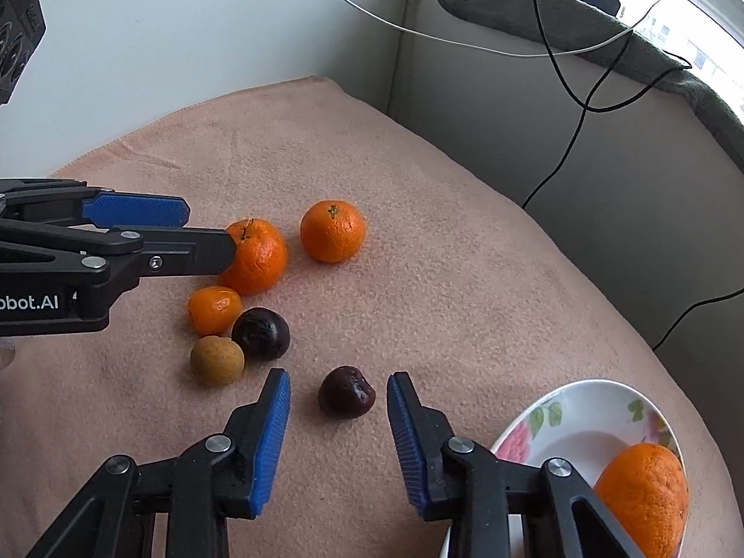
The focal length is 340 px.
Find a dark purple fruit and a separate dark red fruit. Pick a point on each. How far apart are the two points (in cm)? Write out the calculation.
Dark purple fruit: at (261, 333), depth ≈ 15.2 cm
Separate dark red fruit: at (347, 391), depth ≈ 14.1 cm
Offset in the image plane ≈ 4.6 cm
Depth offset = 15.2 − 14.1 = 1.1 cm
Distance = √(offset in the image plane² + depth offset²) = √(4.6² + 1.1²) = 4.7 cm
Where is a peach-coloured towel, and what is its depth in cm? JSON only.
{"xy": [442, 288], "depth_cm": 19.3}
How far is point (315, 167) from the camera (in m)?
0.247
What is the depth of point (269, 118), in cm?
28.6
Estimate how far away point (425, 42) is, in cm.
34.4
